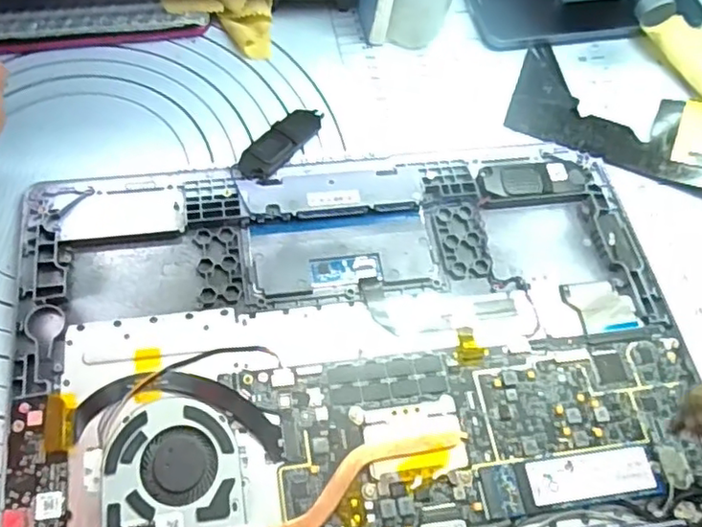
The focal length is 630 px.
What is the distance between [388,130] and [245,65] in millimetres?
98

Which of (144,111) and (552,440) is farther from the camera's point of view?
(144,111)

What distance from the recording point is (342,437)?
0.963 ft

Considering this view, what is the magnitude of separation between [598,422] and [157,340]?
213 millimetres

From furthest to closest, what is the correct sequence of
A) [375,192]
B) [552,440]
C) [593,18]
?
1. [593,18]
2. [375,192]
3. [552,440]

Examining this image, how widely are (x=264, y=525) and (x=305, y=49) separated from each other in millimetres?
278

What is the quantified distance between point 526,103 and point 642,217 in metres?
0.096

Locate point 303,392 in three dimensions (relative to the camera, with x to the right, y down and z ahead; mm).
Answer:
(-23, 60, 300)

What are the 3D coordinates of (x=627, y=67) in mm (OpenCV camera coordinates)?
(178, -127, 421)

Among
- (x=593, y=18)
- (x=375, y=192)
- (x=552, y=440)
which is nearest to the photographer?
(x=552, y=440)

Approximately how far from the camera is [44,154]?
13.19 inches

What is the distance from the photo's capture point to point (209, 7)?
1.234 feet

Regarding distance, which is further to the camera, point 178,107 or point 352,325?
point 178,107

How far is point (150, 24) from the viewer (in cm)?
36.9

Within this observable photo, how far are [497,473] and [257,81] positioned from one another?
0.837ft

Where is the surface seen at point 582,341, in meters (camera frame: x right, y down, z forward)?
(0.115, 0.039, 0.330)

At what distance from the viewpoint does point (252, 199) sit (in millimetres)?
337

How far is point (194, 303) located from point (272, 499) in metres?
0.101

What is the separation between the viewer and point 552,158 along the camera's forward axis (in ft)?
1.245

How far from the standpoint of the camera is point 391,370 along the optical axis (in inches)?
12.21

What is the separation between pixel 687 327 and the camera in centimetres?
35.3

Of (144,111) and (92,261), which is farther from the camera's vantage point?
(144,111)

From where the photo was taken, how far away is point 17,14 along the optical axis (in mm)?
354
